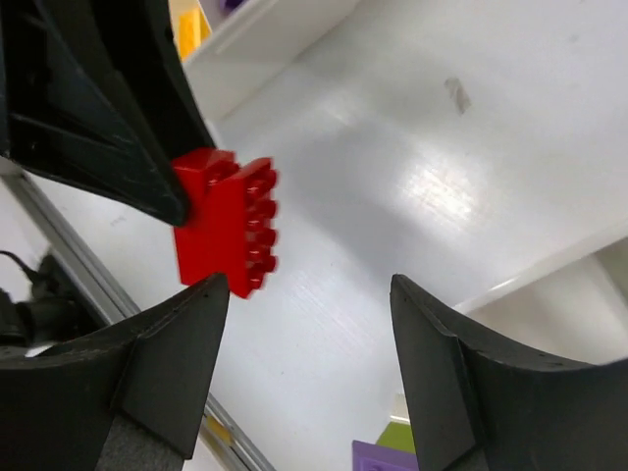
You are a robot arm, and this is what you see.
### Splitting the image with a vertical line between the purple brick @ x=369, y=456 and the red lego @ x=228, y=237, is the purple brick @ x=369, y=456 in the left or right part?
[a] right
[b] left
[a]

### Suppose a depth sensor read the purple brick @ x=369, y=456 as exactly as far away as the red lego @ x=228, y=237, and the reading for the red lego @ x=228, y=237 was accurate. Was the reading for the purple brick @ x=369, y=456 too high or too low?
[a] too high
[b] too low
[b]

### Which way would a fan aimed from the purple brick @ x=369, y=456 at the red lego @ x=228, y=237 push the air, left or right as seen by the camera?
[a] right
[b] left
[b]

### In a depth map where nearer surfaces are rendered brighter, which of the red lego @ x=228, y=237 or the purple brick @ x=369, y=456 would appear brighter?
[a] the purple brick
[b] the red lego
[b]

